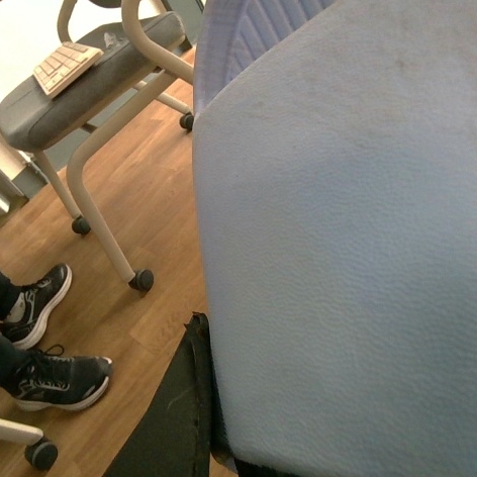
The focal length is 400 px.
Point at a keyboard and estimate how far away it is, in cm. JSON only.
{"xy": [73, 58], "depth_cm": 79.1}
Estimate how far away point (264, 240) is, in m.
0.067
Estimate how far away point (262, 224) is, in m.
0.067
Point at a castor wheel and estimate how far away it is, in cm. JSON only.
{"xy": [41, 454], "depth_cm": 74.1}
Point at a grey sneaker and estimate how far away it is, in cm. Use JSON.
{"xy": [69, 383], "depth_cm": 77.8}
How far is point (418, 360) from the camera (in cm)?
5.9
